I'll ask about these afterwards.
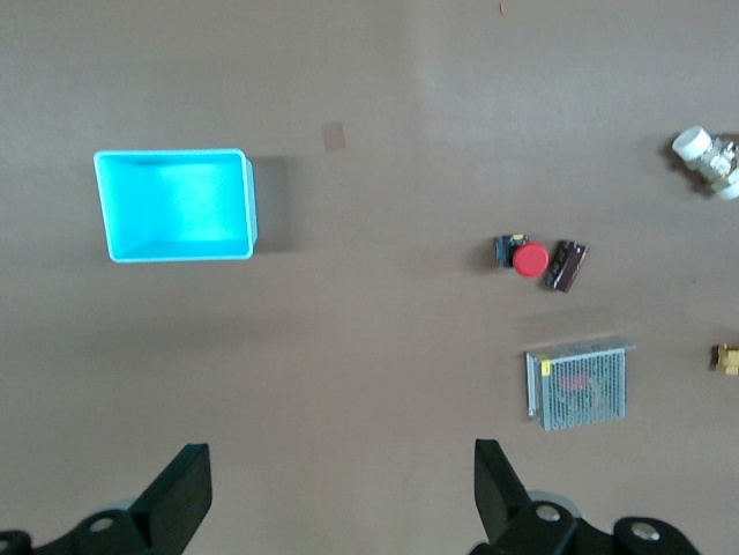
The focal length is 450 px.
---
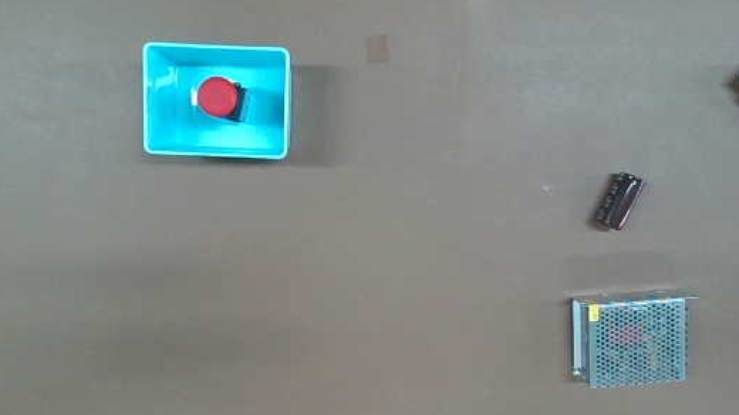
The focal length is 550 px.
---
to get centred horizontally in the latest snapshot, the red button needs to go right.
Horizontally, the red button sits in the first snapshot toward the right.
